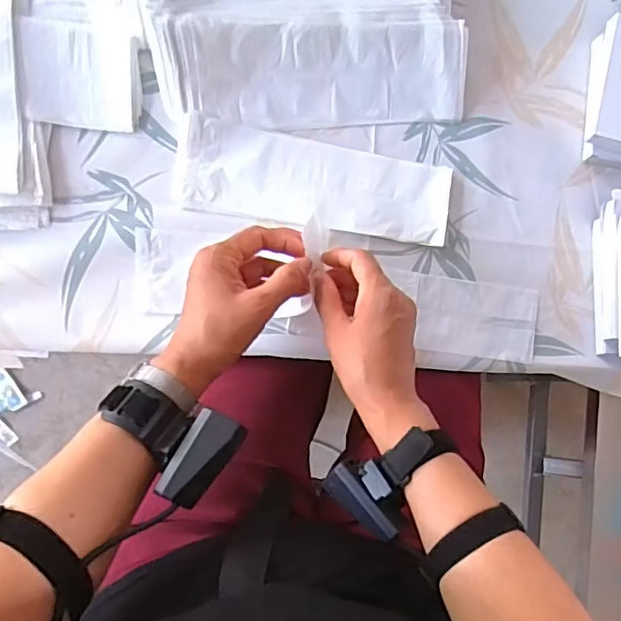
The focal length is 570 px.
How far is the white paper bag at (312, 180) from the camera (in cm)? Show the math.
Opposite edges: (175, 160), (448, 206)
Actual size ≈ 26.4 cm
Size in the image = sqrt((448 - 175)^2 + (206 - 160)^2) = 277 px
Distance = focal length * actual size / size in the image = 570 * 26.4 / 277 = 54.3 cm
